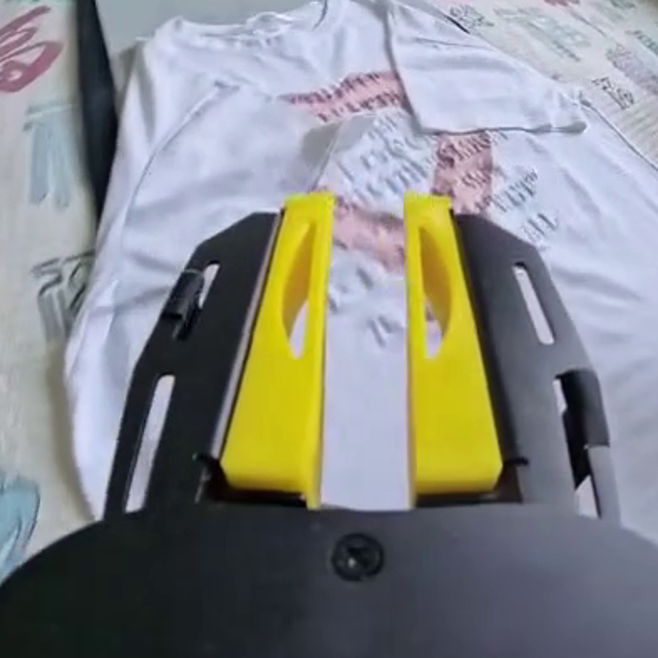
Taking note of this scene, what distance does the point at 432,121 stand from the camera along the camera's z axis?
2.162 ft

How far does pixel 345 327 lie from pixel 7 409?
378mm

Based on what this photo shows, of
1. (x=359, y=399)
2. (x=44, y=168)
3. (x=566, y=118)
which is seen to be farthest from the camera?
(x=566, y=118)

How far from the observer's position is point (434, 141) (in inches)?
25.11

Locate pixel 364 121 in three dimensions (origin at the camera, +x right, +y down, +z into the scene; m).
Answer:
(0.051, -0.304, 0.647)

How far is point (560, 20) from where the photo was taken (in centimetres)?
96.6

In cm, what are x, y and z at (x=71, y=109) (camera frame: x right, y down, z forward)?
(-42.7, -32.3, 63.8)

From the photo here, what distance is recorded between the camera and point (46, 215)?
0.546m

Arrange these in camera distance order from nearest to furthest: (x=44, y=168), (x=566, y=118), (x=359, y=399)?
(x=359, y=399) < (x=44, y=168) < (x=566, y=118)

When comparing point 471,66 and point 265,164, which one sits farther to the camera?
point 471,66

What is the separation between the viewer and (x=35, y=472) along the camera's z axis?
42.8 cm

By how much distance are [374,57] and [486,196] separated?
351mm

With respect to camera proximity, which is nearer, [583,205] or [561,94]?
[583,205]

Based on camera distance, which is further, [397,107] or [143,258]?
[397,107]

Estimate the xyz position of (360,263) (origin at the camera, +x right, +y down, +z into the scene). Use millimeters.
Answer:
(37, -74, 541)

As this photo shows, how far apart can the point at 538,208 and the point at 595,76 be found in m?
0.542

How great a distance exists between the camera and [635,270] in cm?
57.4

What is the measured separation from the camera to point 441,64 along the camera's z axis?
2.396 feet

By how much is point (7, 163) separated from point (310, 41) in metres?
0.555

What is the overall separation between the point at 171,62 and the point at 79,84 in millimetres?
170

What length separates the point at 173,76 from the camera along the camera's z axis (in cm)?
65.7

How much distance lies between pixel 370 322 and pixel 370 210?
0.509 ft

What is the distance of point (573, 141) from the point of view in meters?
0.681
